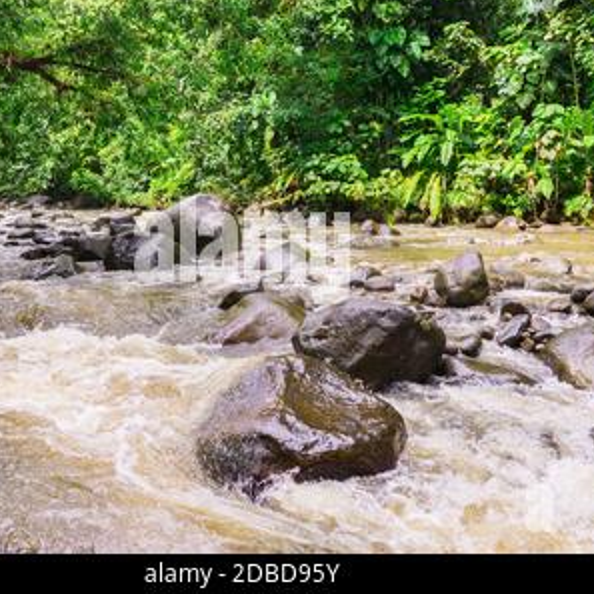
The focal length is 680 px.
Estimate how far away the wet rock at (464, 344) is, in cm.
537.1
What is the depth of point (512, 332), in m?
5.641
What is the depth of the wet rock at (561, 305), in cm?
649.6
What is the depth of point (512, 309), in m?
6.189
